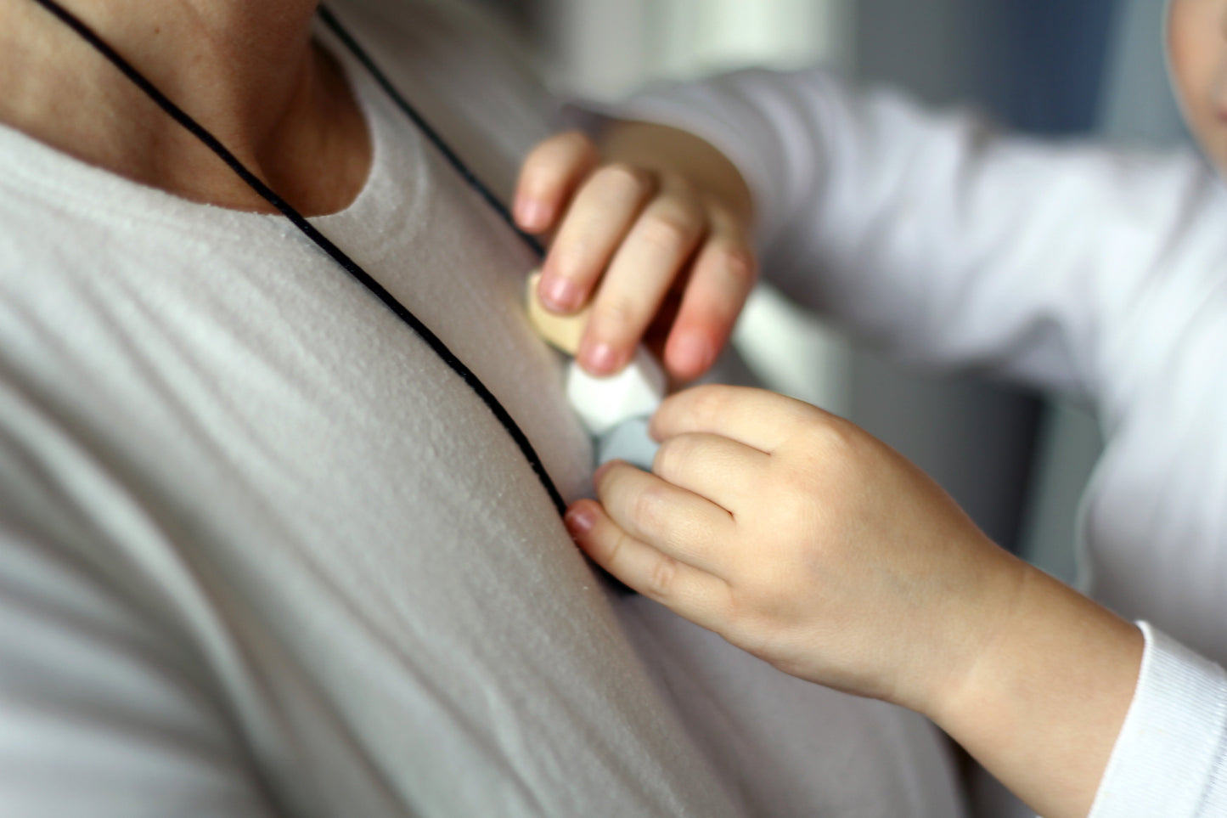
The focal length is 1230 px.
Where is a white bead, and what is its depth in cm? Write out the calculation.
Position in the image: (616, 393)
Edge pixels: (571, 407), (664, 377)
Apparent span = √((664 − 571)² + (407 − 377)²) = 98 px
Actual span ≈ 1.8 cm
Distance from the camera = focal length × actual span / apparent span = 1230 × 1.8 / 98 = 22.6 cm
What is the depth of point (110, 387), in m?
0.167
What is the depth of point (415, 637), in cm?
17.4
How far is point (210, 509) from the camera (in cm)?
17.0
